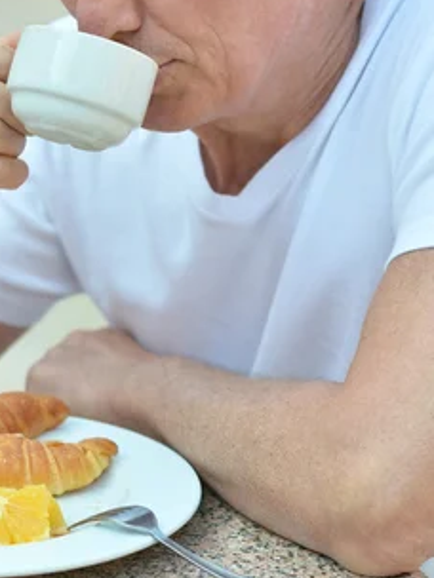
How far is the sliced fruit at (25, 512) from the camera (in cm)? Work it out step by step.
Edges: (28, 486), (28, 543)
Physical size ≈ 2.6 cm
Size in the image = 543 - 486 = 57 px
Focal length ≈ 3140 px
Depth = focal length * physical size / size in the image = 3140 * 2.6 / 57 = 143.2 cm
